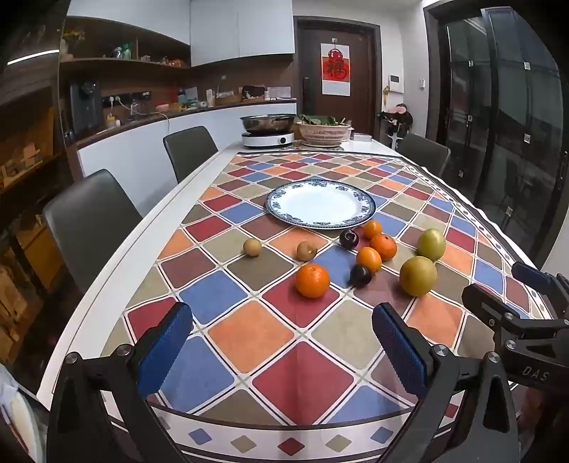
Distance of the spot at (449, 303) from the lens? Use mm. 216 mm.
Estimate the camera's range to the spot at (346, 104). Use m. 2.095 m.
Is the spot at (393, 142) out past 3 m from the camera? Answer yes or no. No.
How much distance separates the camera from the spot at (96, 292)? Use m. 0.246 m.
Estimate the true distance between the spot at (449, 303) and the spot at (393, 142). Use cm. 226.9 cm.
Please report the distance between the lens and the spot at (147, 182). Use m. 1.057 m.
